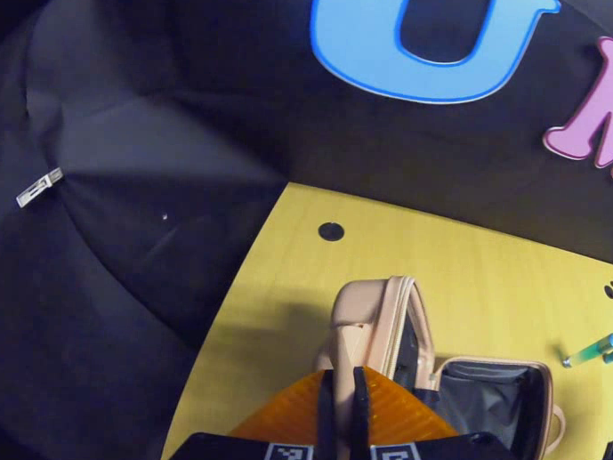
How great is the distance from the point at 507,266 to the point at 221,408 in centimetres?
66.8

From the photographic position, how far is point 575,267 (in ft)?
1.769

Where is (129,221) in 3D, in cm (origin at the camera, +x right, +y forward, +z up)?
(-34.5, 47.5, 2.3)

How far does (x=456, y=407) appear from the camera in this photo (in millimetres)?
307

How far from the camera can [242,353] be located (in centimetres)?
38.8

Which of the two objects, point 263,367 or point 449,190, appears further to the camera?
point 449,190

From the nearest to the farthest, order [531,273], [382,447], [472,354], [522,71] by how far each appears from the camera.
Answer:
[382,447], [522,71], [472,354], [531,273]

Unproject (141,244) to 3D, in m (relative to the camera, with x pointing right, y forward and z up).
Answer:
(-0.329, 0.499, -0.027)

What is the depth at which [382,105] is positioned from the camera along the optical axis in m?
0.400

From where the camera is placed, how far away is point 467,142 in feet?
1.365

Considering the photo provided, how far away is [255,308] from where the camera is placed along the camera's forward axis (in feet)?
1.470

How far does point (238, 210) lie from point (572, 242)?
35.16 inches

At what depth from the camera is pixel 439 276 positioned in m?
0.515

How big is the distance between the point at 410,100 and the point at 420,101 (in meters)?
0.016

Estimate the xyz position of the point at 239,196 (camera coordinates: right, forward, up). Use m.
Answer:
(-0.153, 0.632, 0.087)

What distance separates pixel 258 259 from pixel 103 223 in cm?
31.4

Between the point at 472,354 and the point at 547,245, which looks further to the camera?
the point at 547,245

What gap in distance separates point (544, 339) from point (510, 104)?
535 mm

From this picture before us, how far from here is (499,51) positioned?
24.3 cm

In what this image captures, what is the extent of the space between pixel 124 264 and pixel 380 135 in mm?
540

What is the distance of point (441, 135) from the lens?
421 millimetres

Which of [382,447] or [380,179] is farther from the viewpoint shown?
[380,179]

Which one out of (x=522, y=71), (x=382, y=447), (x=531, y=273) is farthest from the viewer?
(x=531, y=273)
